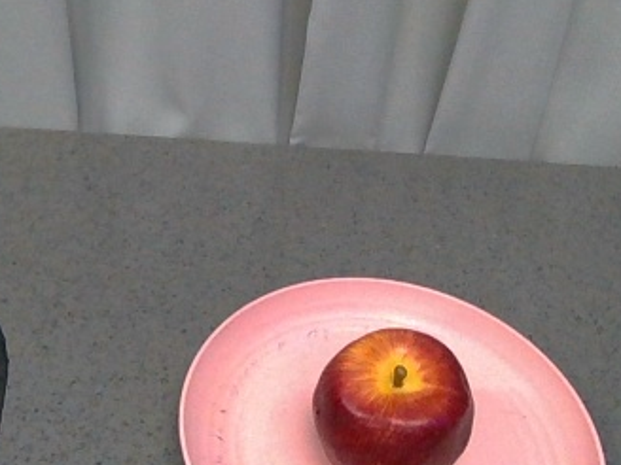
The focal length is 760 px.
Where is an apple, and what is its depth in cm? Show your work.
Location: (392, 407)
Edges: (324, 445), (464, 375)
Size in the image = sqrt((464 - 324)**2 + (445 - 375)**2) = 157 px
Actual size ~ 7.8 cm
Depth = focal length * actual size / size in the image = 760 * 7.8 / 157 = 37.8 cm
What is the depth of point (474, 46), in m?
0.640
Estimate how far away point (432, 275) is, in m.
0.563
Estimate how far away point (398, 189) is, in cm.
65.9
